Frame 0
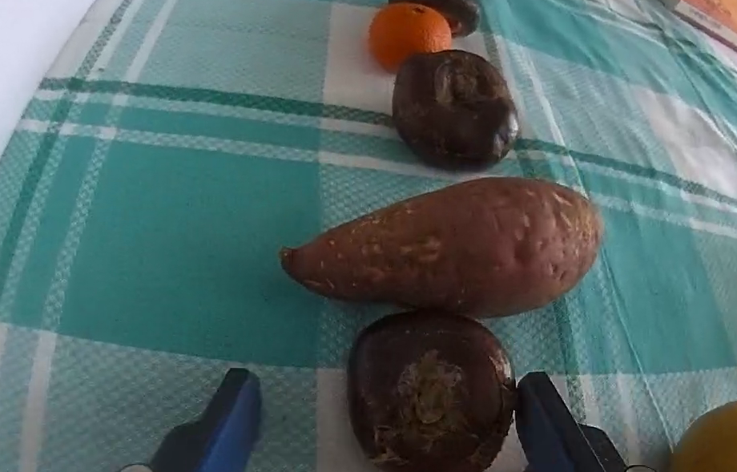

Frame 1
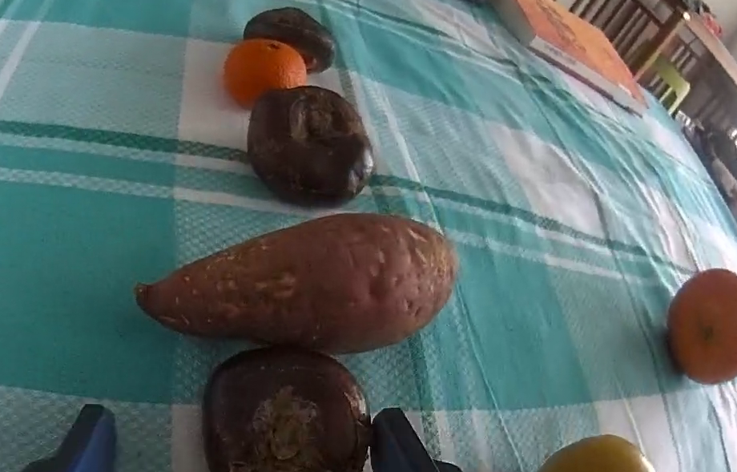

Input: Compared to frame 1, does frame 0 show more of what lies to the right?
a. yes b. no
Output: b
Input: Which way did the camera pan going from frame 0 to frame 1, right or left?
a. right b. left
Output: a
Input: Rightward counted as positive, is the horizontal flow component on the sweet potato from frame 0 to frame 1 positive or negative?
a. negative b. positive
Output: a
